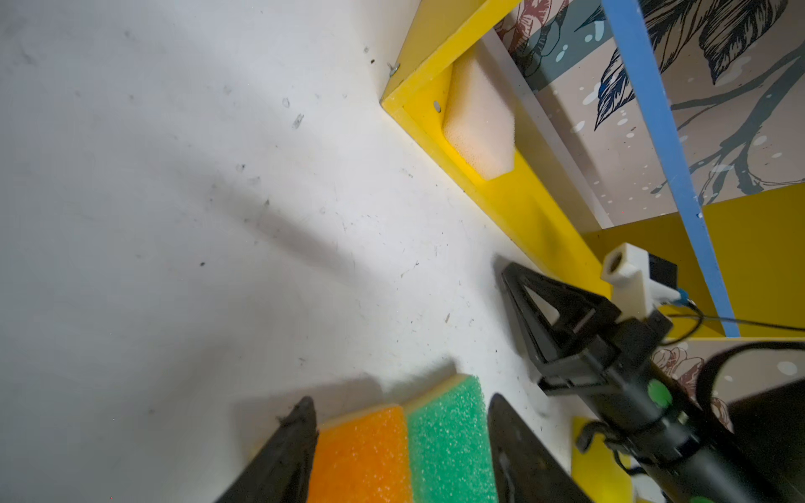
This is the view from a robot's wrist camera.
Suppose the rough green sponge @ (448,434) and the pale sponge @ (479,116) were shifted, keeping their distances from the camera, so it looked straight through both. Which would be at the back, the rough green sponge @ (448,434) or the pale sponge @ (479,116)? the pale sponge
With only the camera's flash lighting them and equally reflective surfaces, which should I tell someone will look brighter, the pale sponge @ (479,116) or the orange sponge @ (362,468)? the orange sponge
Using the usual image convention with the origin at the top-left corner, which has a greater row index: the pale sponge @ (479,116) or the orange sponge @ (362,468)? the orange sponge
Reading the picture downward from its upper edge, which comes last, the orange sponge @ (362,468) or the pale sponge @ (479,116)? the orange sponge
